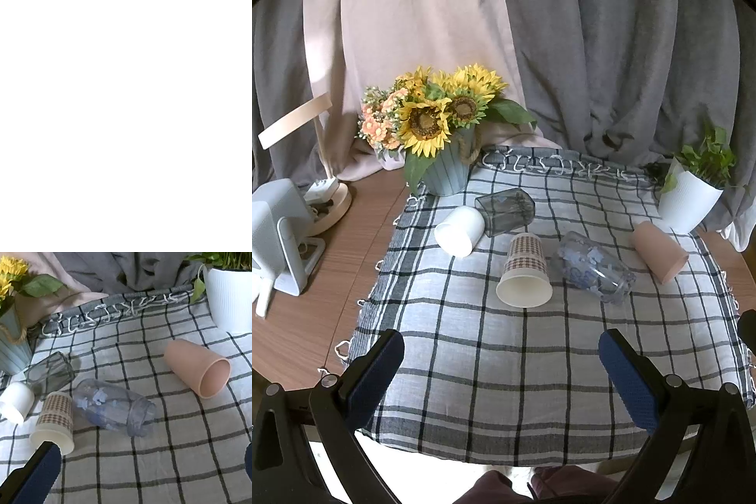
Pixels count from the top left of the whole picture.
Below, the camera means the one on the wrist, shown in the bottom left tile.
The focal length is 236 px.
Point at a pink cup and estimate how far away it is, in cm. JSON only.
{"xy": [197, 367], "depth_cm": 36.2}
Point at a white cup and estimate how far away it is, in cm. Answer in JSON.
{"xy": [15, 402], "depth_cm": 39.5}
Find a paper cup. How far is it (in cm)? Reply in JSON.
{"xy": [54, 422], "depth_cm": 33.6}
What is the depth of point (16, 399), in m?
0.398
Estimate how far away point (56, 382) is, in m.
0.491
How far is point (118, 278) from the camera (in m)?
0.571
